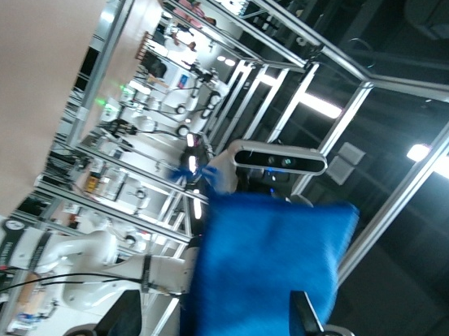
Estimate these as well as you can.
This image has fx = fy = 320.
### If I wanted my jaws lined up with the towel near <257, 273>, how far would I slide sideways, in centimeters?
It's 2.3 cm to the right.

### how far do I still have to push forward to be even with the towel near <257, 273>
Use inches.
It's 0.9 in.

